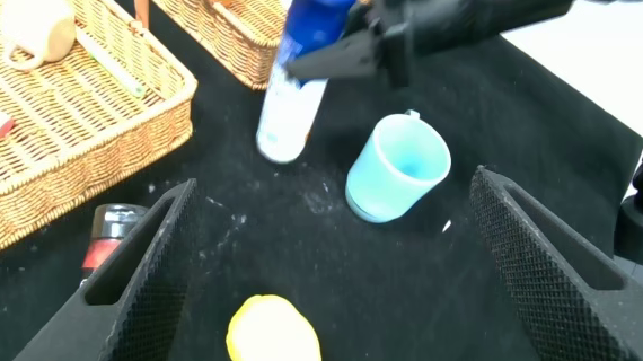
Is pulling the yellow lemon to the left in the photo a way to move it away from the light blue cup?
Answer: yes
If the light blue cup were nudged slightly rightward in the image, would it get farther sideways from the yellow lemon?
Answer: yes
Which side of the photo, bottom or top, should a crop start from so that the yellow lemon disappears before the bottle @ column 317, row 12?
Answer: bottom
